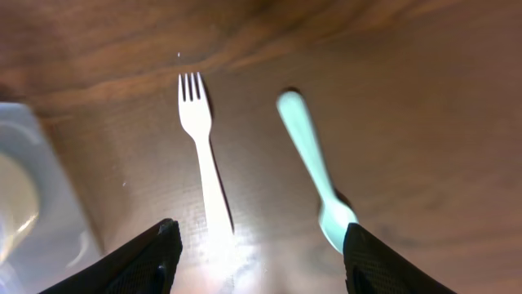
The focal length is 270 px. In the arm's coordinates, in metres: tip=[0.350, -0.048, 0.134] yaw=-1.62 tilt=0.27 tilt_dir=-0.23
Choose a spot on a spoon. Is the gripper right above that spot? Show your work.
Spoon: at (336, 215)
Spot straight below the gripper: (251, 159)
Error right in the picture ≈ 0.079 m
Error up in the picture ≈ -0.052 m
Picture right, in the arm's axes = (cos(yaw), sin(yaw)) = (cos(-1.62), sin(-1.62)) = (-0.049, -0.999)
Picture up, in the arm's axes = (-sin(yaw), cos(yaw)) = (0.999, -0.049)
Move = error right · picture right + error up · picture up = 0.079 · (-0.049, -0.999) + (-0.052) · (0.999, -0.049) = (-0.056, -0.076) m
New position = tip + move = (0.350, -0.048) + (-0.056, -0.076) = (0.294, -0.124) m
Length of the move = √((-0.056)² + (-0.076)²) = 0.094 m
Lined up (within 0.02 m)? 0.094 ≥ 0.02, so no
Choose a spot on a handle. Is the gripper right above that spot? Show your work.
Handle: at (292, 109)
Spot straight below the gripper: (251, 159)
Error right in the picture ≈ 0.035 m
Error up in the picture ≈ 0.045 m
Picture right, in the arm's axes = (cos(yaw), sin(yaw)) = (cos(-1.62), sin(-1.62)) = (-0.049, -0.999)
Picture up, in the arm's axes = (-sin(yaw), cos(yaw)) = (0.999, -0.049)
Move = error right · picture right + error up · picture up = 0.035 · (-0.049, -0.999) + 0.045 · (0.999, -0.049) = (0.043, -0.037) m
New position = tip + move = (0.350, -0.048) + (0.043, -0.037) = (0.393, -0.085) m
Length of the move = √(0.043² + (-0.037)²) = 0.057 m
Lined up (within 0.02 m)? 0.057 ≥ 0.02, so no
